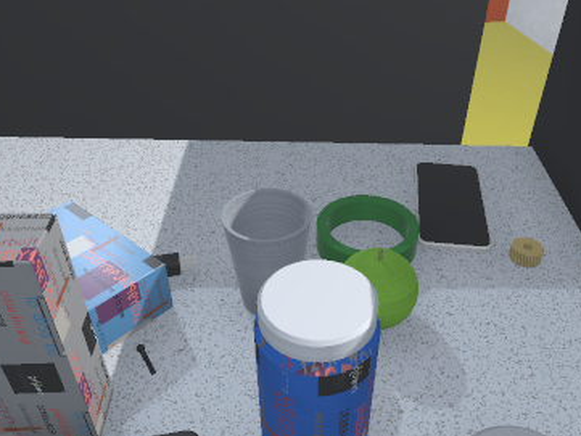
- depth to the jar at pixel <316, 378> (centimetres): 27.1
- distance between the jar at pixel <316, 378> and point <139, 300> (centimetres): 22.6
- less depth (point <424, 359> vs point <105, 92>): point <424, 359>
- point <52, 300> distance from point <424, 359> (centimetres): 26.5
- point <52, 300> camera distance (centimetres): 32.4
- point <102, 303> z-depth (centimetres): 43.1
